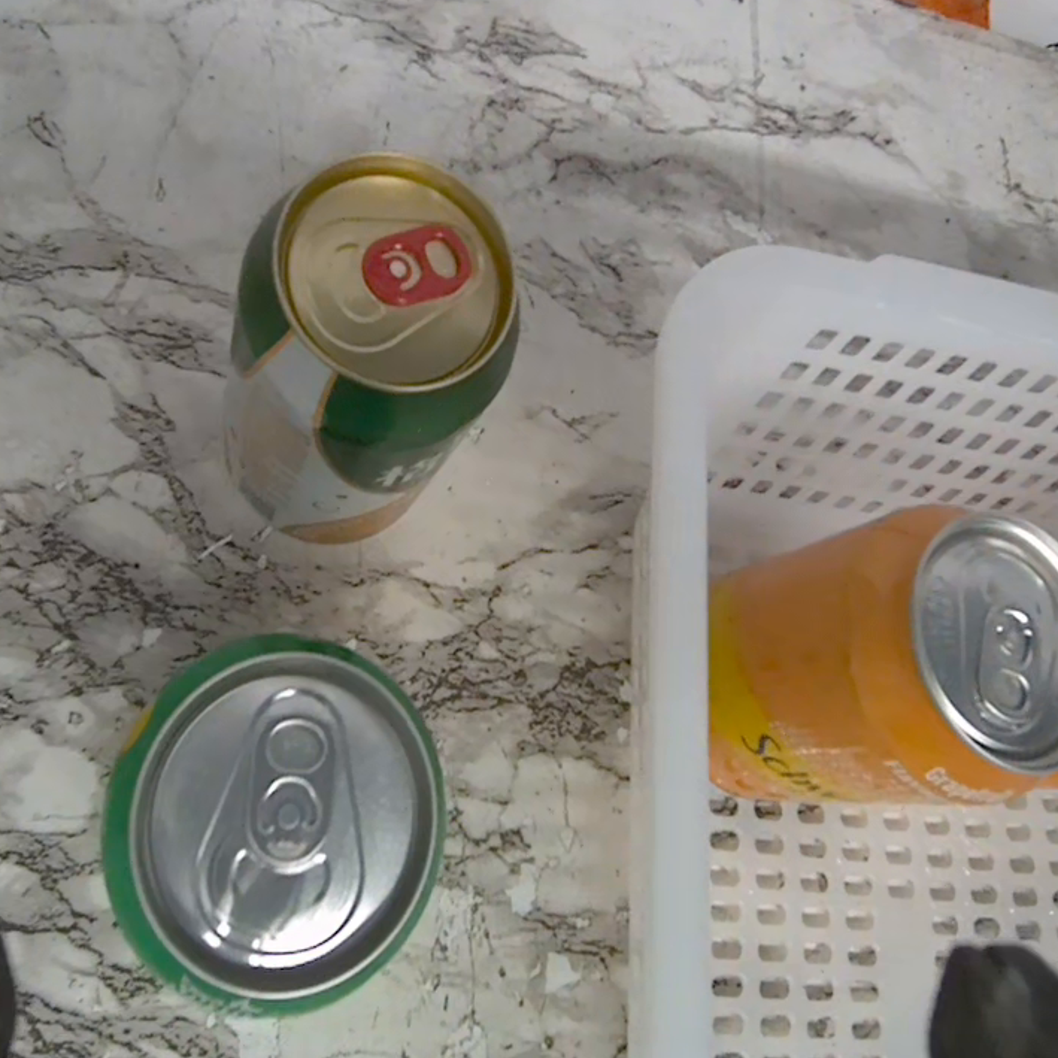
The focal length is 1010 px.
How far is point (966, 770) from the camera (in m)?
0.214
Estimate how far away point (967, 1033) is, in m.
0.087
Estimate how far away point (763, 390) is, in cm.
28.7
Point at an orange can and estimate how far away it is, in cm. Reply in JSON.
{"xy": [908, 646], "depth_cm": 21.4}
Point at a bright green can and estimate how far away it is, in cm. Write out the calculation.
Location: (281, 778)
Opposite edges: (108, 804), (440, 845)
Apparent size = √((440 − 108)² + (845 − 804)²) = 335 px
True size ≈ 5.9 cm
Depth = focal length × true size ÷ apparent size = 1010 × 5.9 ÷ 335 = 17.8 cm
